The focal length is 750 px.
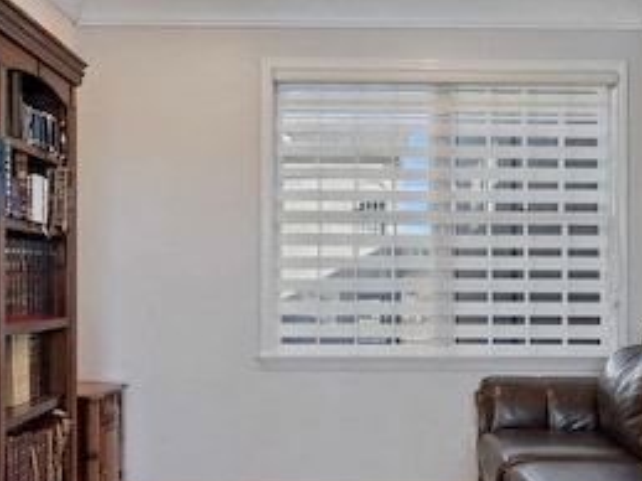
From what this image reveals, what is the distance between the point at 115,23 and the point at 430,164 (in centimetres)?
182

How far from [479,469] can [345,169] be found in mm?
1693

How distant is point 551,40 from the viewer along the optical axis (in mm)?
4011

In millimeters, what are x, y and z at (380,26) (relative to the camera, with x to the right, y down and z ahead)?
(326, -1125, 4025)

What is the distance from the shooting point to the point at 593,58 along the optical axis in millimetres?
3993

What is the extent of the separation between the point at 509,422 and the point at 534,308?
76cm

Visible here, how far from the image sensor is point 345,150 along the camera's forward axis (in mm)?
4021

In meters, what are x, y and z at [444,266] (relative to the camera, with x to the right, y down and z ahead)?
(0.67, 0.15, 3.96)

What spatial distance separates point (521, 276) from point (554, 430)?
92 cm

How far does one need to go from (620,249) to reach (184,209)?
234 cm

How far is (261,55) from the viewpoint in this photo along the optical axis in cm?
404

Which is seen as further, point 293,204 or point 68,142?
point 293,204

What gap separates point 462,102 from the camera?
4.03 m

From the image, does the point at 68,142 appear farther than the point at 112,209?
No

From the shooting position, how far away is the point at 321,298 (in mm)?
3989

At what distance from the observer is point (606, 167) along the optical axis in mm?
4016

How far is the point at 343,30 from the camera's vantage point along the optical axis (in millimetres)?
4042

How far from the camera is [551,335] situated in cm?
396

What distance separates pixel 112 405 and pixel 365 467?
1.33m

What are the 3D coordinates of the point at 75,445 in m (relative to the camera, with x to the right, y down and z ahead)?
(-1.07, 0.90, 3.28)
